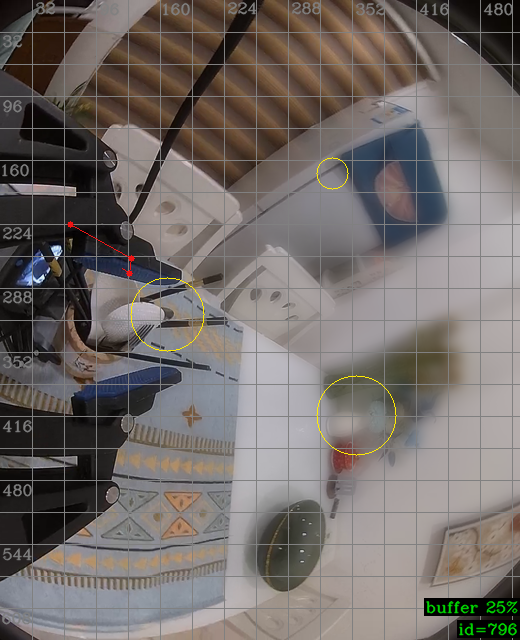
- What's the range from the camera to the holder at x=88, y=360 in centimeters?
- about 23.3 cm
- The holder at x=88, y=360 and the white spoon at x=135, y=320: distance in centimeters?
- about 8.0 cm
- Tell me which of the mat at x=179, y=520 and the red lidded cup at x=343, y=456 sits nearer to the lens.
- the mat
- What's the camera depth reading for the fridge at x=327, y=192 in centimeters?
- about 87.0 cm
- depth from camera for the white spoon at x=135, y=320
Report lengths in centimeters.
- about 22.3 cm
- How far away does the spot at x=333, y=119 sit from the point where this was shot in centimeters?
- about 88.0 cm
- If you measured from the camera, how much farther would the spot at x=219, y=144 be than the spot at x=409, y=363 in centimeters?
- about 53.8 cm
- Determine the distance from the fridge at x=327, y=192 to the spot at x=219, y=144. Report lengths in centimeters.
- about 82.4 cm
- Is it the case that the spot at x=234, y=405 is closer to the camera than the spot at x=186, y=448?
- no
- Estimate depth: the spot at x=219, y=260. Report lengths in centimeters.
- about 124.4 cm
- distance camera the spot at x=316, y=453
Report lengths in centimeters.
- about 70.4 cm
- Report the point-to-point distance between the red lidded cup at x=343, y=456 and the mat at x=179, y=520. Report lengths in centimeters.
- about 62.9 cm
